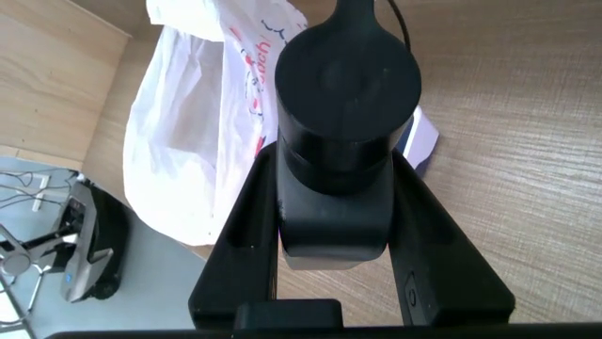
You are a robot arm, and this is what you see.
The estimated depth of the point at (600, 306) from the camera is 20.5cm.
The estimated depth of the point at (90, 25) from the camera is 61.9cm.
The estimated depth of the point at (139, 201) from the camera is 38.0cm.
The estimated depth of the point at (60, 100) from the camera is 62.2cm.
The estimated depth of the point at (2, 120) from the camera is 56.6cm.
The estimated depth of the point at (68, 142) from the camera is 65.2cm.
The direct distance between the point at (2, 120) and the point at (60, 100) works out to 9.9cm.
